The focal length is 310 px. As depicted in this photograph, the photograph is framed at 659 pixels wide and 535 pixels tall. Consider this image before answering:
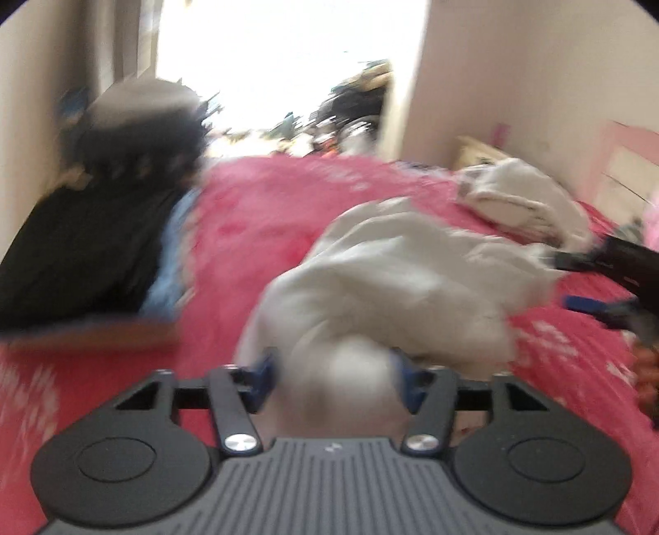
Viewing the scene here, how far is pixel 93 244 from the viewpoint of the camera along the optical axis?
0.227 meters

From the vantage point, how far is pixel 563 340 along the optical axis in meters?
0.323

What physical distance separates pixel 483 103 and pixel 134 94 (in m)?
1.885

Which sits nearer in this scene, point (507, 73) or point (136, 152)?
point (136, 152)

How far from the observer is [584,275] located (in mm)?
499

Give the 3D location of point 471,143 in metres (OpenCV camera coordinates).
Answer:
(0.804, -0.800, 1.521)

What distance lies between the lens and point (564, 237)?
549 mm

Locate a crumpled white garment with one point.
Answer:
(396, 264)

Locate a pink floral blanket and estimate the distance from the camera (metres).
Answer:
[255, 231], 0.445 metres

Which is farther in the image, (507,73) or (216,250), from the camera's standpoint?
(507,73)

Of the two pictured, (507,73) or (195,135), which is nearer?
(195,135)

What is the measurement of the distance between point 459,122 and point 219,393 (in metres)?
1.999

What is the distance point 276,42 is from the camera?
7.915 feet

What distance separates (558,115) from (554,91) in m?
0.153

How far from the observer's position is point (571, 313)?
0.378 metres

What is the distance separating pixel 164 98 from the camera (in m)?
0.452

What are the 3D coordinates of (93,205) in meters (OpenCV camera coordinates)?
(-0.306, -0.098, 0.296)

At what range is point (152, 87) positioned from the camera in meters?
0.449

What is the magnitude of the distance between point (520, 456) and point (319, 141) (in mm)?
2429
